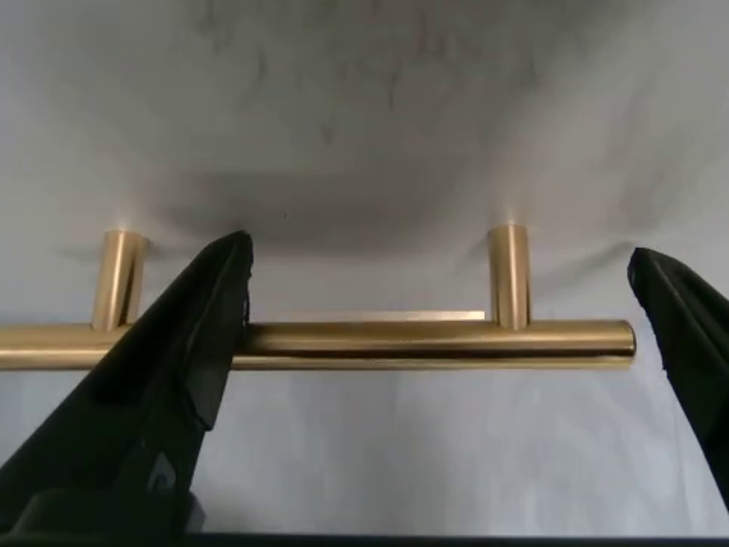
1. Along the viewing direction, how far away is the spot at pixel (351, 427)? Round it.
51 centimetres
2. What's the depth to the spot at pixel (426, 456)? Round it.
50 centimetres
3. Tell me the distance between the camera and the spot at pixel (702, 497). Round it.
46 centimetres
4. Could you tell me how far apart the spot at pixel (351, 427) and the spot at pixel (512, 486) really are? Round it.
17 centimetres
